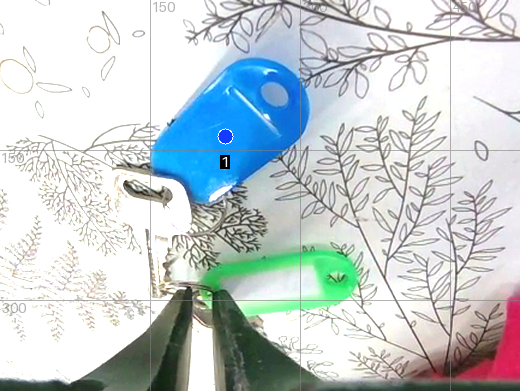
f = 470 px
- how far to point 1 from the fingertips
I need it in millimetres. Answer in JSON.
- {"value_mm": 58}
